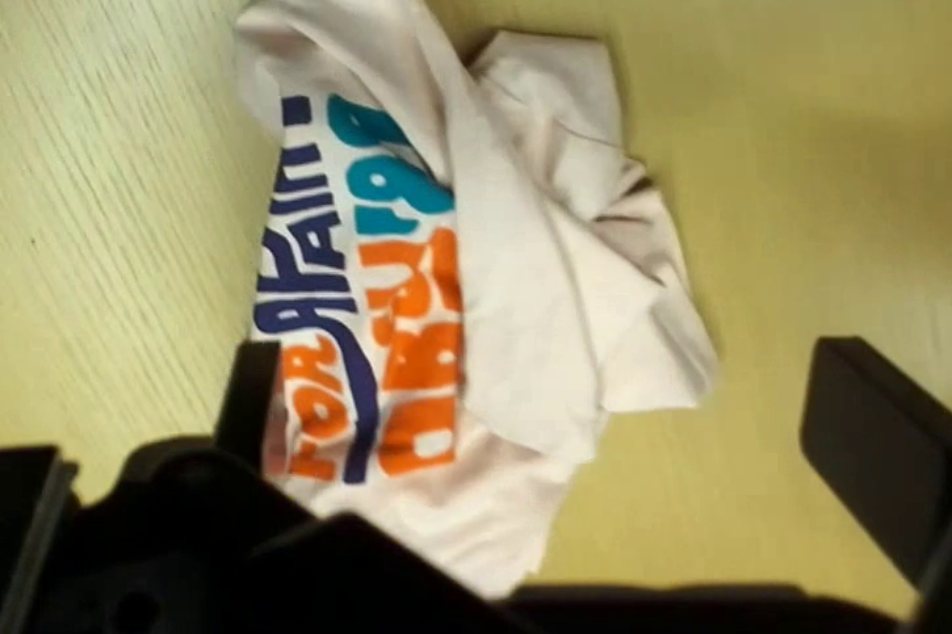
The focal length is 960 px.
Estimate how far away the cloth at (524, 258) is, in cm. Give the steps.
Real span ≈ 18.1 cm
Opposite edges: (259, 274), (679, 250)
Span in pixels = √((679 - 259)² + (274 - 250)²) = 421 px
Distance from the camera = focal length × real span / span in pixels = 960 × 18.1 / 421 = 41.3 cm
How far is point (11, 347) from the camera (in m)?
0.478
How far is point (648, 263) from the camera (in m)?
0.414
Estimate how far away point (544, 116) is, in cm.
38.6
